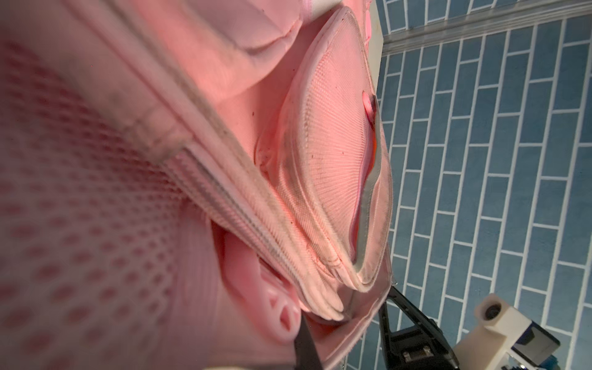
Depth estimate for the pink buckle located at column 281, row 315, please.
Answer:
That's 7.5 centimeters.
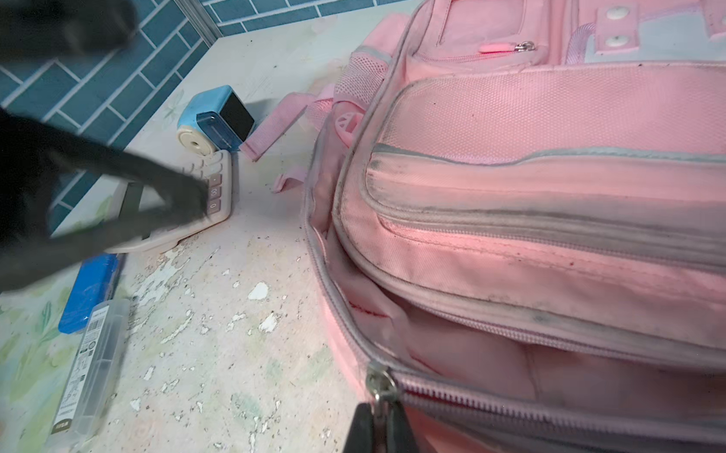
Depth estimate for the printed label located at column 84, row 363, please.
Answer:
That's 28.7 centimeters.
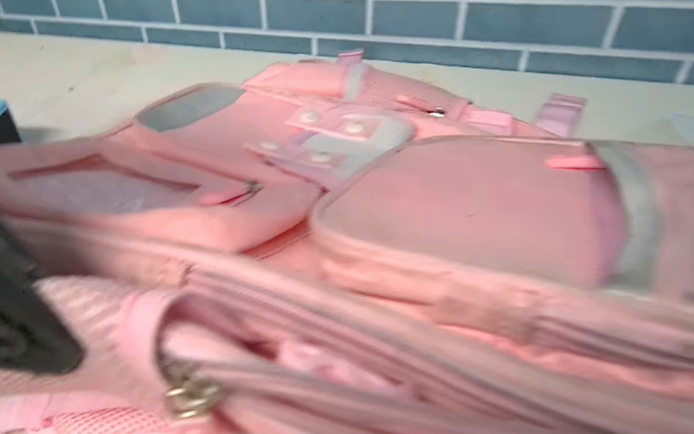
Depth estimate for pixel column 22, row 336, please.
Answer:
That's 10.4 centimeters.
